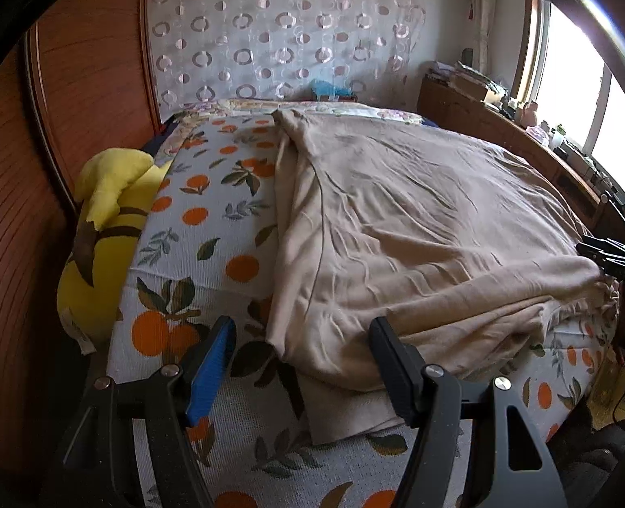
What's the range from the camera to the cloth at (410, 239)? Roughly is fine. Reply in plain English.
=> The depth at the cloth at (410, 239) is 16 centimetres.
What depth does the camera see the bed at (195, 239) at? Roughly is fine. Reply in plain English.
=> The bed at (195, 239) sits 15 centimetres from the camera.
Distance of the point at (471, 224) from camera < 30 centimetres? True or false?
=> True.
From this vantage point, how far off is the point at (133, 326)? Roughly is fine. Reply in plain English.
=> The camera's distance to the point at (133, 326) comes out to 11 centimetres.
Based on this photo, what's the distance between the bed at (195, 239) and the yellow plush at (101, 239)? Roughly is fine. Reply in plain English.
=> distance from the bed at (195, 239) to the yellow plush at (101, 239) is roughly 22 centimetres
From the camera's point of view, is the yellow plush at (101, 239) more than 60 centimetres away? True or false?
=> False.
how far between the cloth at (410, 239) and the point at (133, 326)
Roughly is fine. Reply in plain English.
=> Going straight from the cloth at (410, 239) to the point at (133, 326) covers 18 centimetres.
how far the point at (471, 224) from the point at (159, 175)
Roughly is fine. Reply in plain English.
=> Going straight from the point at (471, 224) to the point at (159, 175) covers 47 centimetres.
